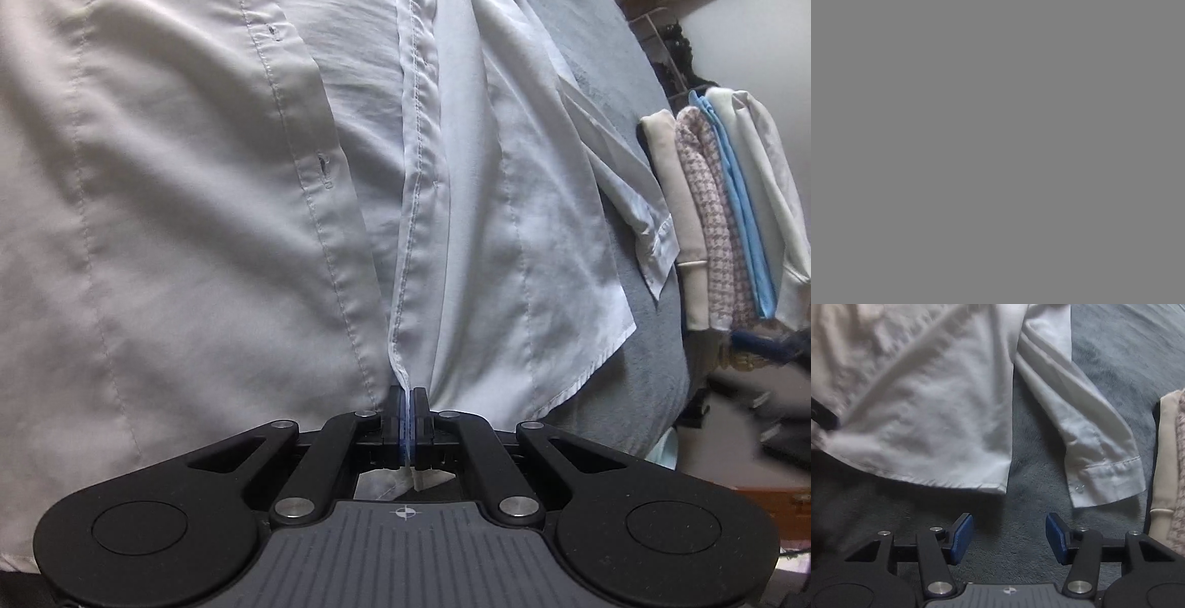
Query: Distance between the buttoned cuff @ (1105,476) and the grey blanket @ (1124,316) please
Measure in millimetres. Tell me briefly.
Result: Looks like 366 mm.
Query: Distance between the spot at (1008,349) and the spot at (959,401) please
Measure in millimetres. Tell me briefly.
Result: Looks like 93 mm.
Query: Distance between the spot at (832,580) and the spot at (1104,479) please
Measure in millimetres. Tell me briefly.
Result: Looks like 258 mm.
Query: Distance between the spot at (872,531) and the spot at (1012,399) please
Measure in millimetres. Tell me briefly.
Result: Looks like 200 mm.
